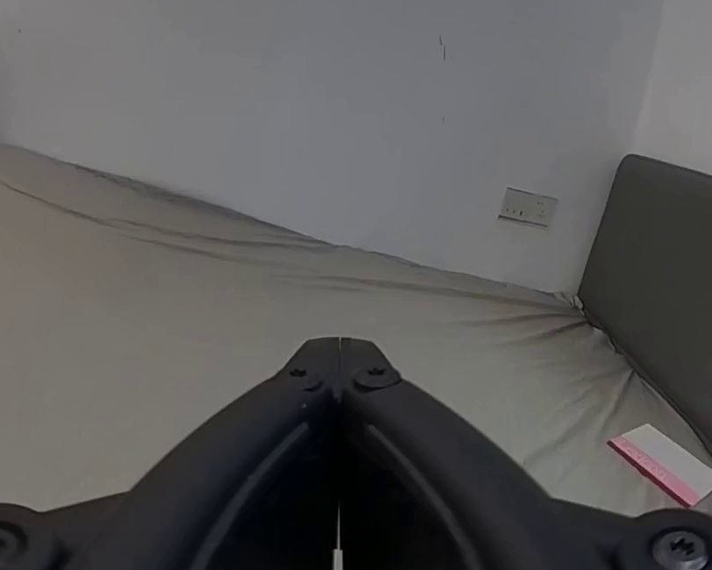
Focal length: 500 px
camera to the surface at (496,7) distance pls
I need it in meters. 1.24
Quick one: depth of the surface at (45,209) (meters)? 1.09
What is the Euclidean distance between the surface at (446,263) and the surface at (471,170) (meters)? 0.30
